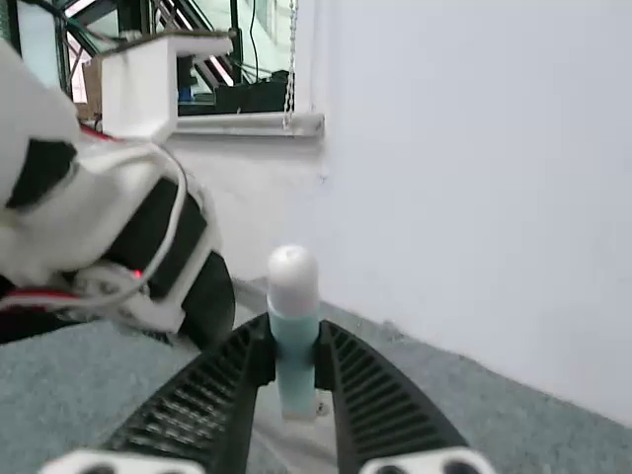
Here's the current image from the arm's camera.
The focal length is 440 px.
the depth at the blue marker? Round it.
Answer: 0.11 meters
